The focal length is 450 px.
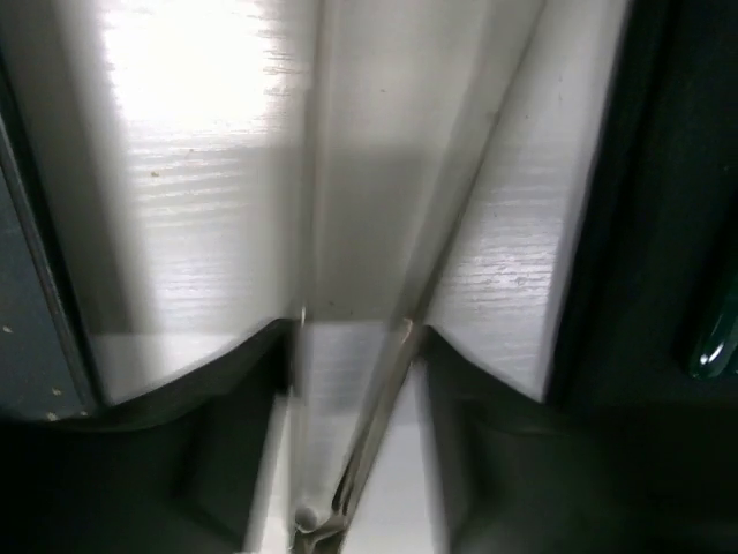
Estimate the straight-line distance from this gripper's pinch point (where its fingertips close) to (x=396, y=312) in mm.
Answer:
16

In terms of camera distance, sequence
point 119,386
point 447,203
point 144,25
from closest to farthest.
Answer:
point 144,25 < point 447,203 < point 119,386

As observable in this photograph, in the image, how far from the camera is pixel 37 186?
125 millimetres

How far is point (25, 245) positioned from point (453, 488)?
136mm

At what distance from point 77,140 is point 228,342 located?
74 mm

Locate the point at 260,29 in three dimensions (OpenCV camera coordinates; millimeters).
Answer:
(-27, -63, 113)

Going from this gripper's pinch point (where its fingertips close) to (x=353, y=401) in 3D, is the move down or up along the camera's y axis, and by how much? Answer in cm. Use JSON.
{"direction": "down", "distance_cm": 2.7}

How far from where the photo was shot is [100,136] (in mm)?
122

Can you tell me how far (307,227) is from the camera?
0.137m

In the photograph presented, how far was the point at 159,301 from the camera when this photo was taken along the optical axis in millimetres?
145

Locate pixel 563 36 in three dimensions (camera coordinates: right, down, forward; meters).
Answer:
(0.051, -0.064, 0.117)

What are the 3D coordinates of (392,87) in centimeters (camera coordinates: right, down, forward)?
(0.6, -5.2, 12.0)

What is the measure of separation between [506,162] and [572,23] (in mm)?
38

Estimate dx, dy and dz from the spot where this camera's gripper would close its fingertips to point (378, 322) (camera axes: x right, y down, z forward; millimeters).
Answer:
(9, -3, 3)

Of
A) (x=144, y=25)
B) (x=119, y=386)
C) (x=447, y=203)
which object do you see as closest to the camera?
(x=144, y=25)

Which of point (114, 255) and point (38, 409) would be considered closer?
point (114, 255)

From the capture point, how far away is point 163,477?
0.060m

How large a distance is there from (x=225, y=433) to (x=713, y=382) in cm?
16.8

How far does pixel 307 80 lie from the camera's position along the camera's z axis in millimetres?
118

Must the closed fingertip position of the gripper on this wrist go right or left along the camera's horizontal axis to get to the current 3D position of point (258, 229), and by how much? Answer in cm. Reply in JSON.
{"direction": "left", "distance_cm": 2.7}

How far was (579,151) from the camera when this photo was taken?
0.130m

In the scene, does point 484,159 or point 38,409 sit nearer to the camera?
point 484,159

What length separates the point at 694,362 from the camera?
15.1cm

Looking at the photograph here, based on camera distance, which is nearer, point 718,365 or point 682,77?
point 682,77

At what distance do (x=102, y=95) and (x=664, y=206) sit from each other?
0.520ft

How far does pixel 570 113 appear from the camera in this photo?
4.94 inches

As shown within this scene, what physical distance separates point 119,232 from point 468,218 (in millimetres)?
105
